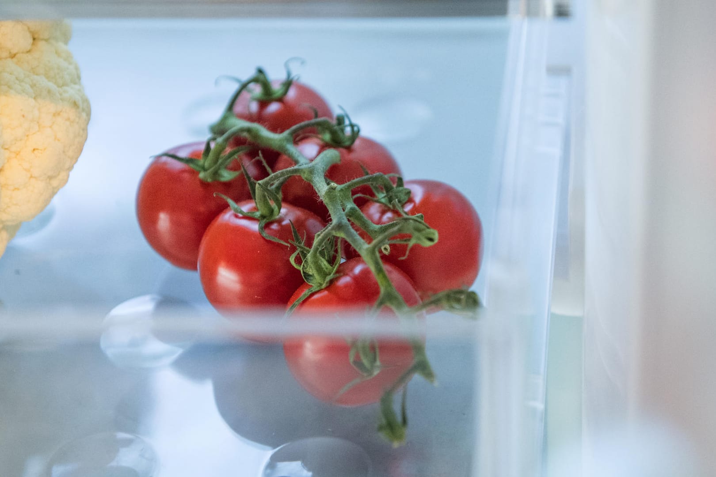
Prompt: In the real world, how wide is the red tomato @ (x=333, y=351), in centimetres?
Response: It measures about 5.5 centimetres.

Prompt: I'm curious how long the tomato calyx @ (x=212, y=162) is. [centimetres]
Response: Estimated 4.5 centimetres.

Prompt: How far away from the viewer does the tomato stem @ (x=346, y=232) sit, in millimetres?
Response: 436 millimetres, roughly.

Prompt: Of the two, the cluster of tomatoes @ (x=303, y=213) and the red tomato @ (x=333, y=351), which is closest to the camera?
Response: The red tomato.

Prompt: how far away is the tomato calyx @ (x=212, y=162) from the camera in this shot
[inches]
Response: 21.7 inches.

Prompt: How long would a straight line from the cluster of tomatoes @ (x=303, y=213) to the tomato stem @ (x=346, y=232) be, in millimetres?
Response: ~78 millimetres

